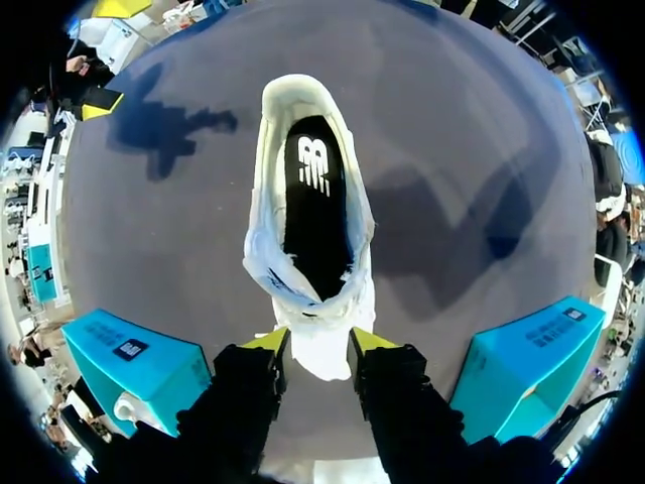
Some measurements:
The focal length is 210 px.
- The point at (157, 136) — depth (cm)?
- 23 centimeters.
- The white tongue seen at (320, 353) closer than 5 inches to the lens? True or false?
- false
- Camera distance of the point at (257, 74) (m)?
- Maybe 0.21 meters.
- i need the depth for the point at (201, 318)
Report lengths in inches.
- Around 10 inches.
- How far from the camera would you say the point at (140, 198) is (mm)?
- The depth is 242 millimeters.
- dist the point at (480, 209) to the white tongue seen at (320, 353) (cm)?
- roughly 26 centimeters
